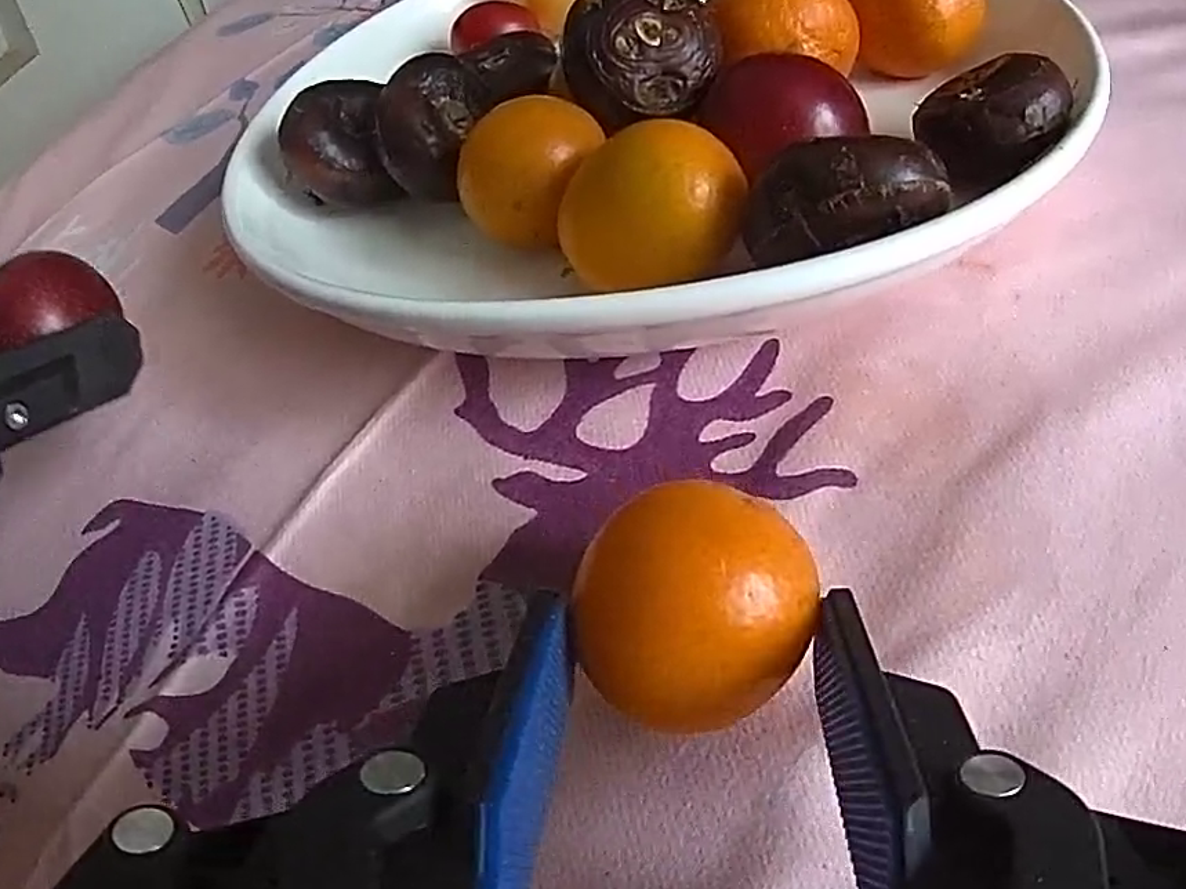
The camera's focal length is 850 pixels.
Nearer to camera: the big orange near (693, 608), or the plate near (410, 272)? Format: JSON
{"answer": "big orange"}

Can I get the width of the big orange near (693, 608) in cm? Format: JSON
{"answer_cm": 3.4}

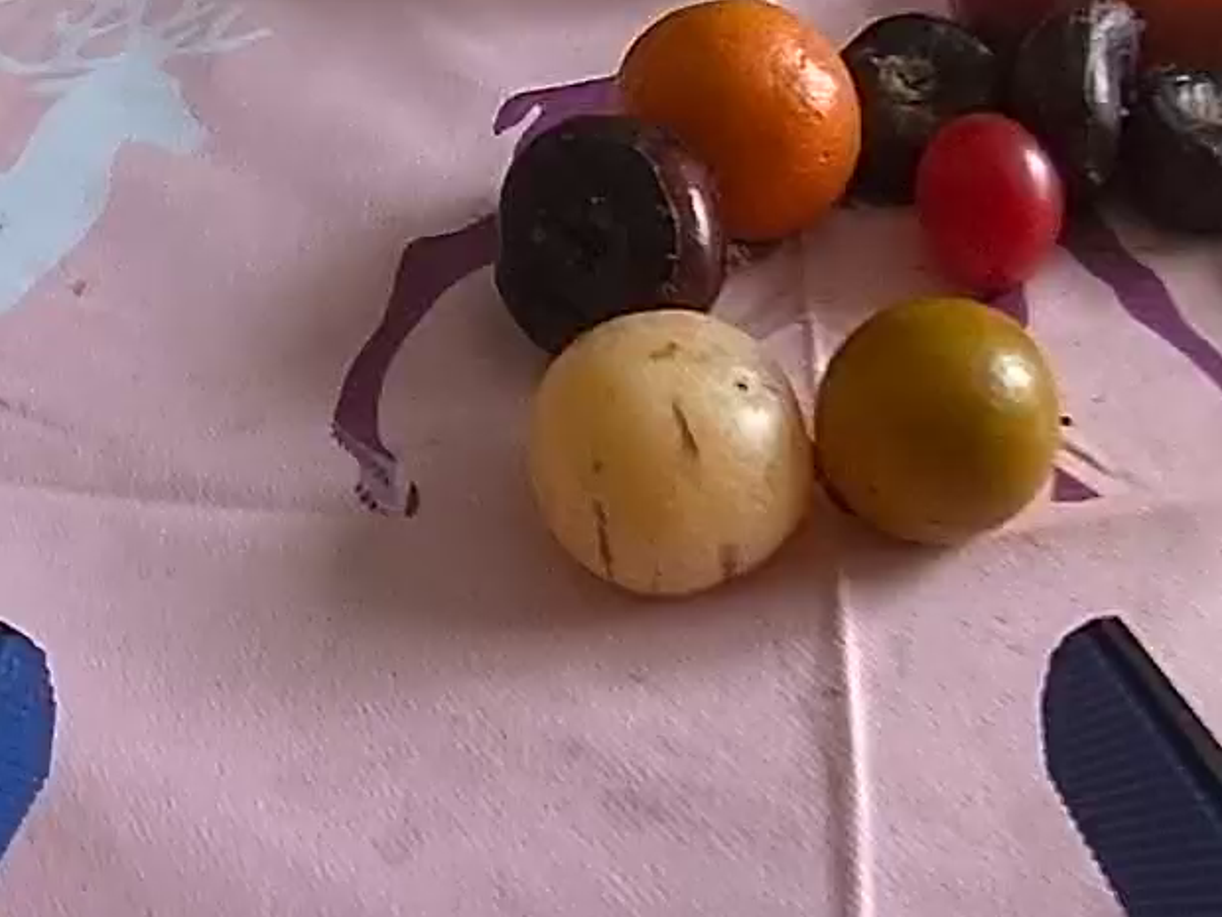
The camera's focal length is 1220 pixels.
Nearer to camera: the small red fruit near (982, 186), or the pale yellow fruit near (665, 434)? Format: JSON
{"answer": "pale yellow fruit"}

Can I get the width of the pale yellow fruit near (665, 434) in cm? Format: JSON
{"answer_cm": 3.9}

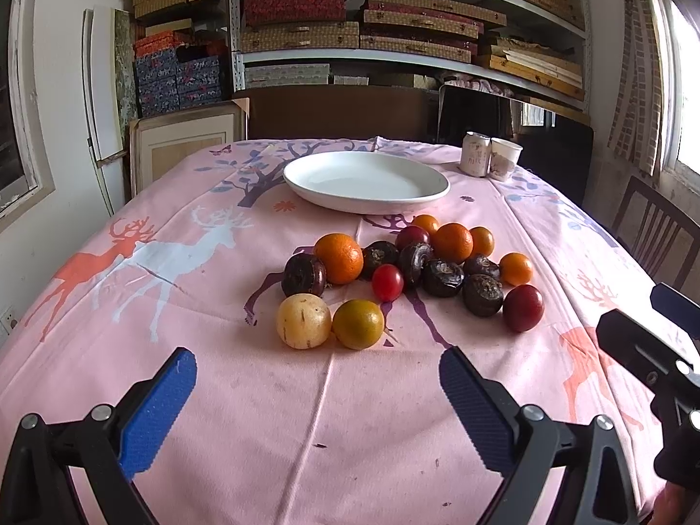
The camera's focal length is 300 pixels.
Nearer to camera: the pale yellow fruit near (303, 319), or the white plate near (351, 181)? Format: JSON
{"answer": "pale yellow fruit"}

